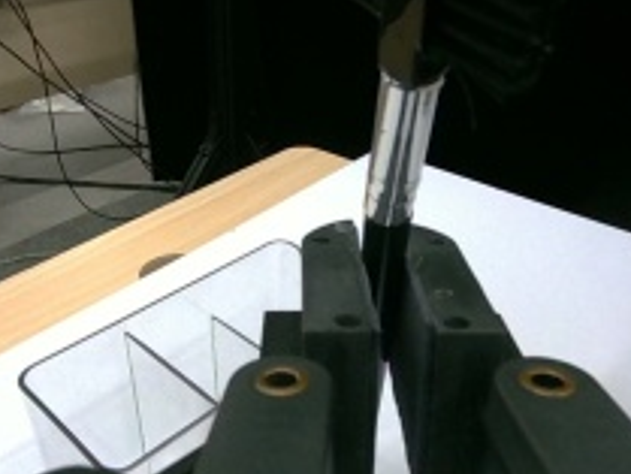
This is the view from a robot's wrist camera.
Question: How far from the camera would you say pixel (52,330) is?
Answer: around 0.394 metres

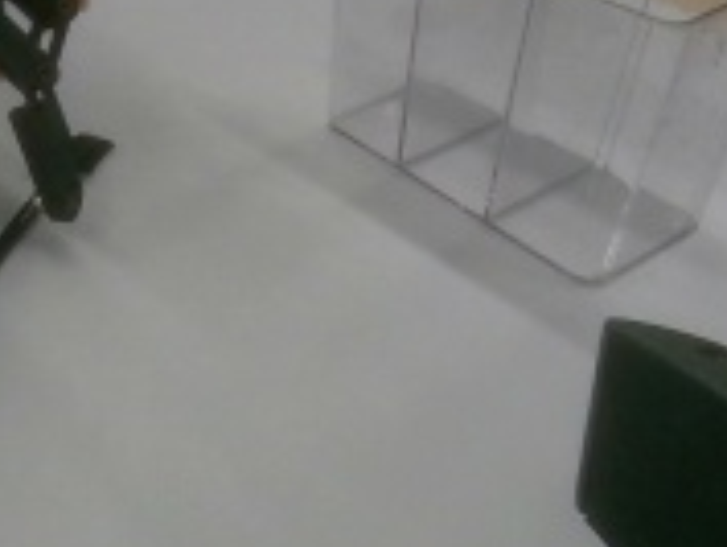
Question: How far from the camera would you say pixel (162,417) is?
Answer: around 0.240 metres

